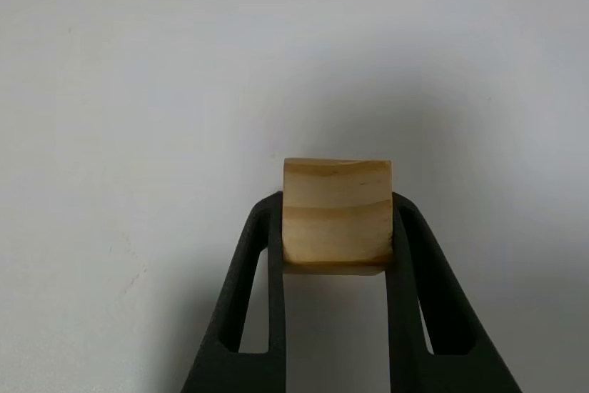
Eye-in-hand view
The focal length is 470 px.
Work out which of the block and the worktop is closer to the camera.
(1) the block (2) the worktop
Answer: 1
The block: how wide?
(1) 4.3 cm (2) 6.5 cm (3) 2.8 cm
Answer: 3
